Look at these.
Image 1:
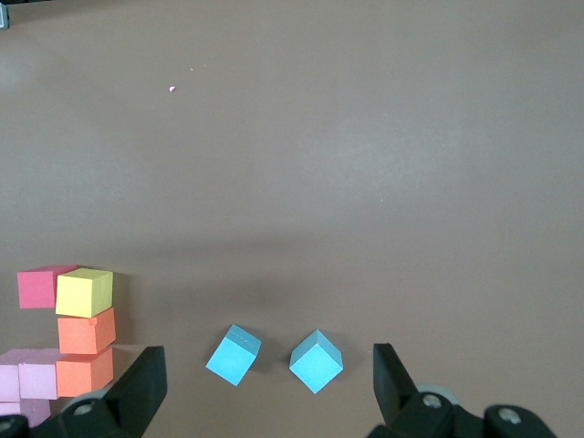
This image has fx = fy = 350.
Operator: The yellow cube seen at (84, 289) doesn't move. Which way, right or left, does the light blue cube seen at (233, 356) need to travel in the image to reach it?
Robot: left
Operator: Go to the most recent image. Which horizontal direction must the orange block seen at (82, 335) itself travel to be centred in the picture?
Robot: right
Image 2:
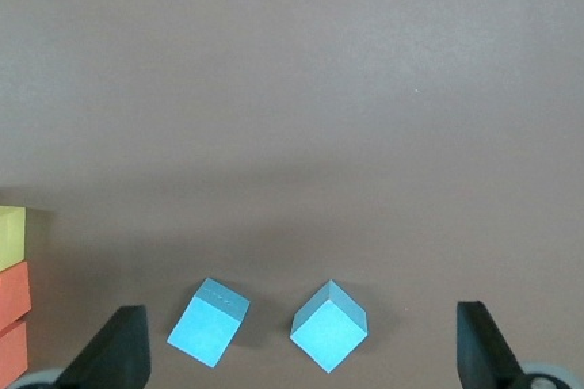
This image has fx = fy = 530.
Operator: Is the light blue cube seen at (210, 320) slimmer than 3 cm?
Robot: no
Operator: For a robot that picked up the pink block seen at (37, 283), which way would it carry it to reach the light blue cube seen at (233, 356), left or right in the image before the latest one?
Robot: right
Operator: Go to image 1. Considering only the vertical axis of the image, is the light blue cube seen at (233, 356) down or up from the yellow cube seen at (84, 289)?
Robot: down
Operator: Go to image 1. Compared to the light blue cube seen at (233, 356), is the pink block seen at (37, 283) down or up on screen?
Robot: up
